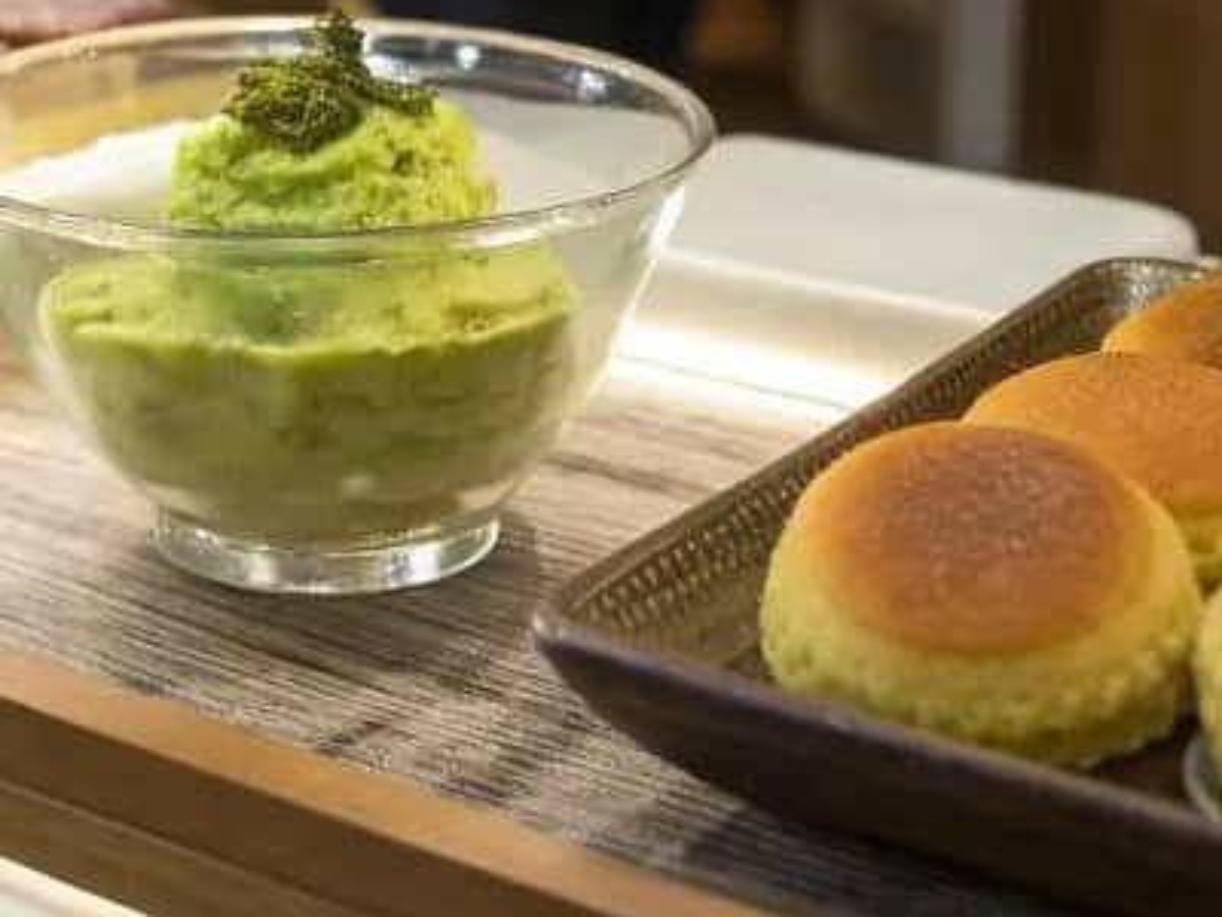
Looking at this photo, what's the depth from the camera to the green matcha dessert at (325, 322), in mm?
Maybe 855 mm.
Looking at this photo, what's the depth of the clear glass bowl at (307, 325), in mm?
Maybe 854 mm.
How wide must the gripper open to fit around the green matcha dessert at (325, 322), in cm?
Probably around 9.6 cm.
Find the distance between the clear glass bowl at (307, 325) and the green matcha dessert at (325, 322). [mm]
The distance is about 4 mm.
